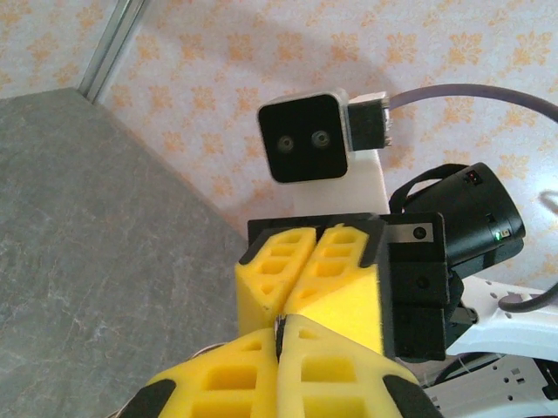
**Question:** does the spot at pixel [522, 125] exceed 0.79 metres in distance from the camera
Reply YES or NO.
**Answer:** NO

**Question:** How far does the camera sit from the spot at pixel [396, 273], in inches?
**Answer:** 6.5 inches

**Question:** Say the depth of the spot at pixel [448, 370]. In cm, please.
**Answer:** 45.6 centimetres

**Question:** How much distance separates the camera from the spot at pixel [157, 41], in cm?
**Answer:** 65.3 centimetres

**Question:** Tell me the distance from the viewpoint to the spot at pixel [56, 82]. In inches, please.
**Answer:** 25.1 inches

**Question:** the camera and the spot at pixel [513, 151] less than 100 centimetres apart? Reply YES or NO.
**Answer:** YES

